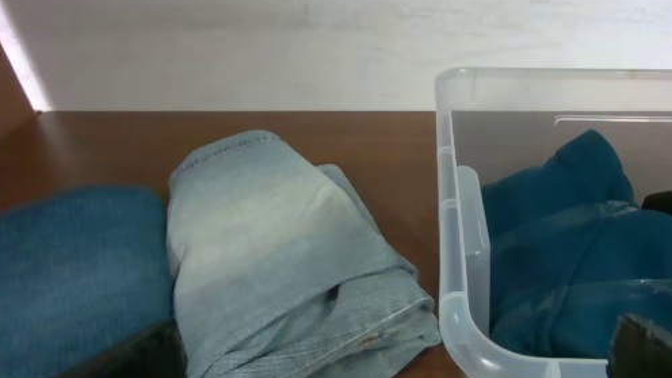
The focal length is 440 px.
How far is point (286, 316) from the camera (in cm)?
25.3
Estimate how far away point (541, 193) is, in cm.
31.4
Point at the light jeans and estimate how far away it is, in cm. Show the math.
Location: (305, 305)
Edges: (175, 291), (405, 261)
Apparent size = √((405 − 175)² + (291 − 261)²) = 232 px
Actual size ≈ 15.0 cm
Distance = focal length × actual size / apparent size = 440 × 15.0 / 232 = 28.4 cm
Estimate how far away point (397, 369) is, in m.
0.27
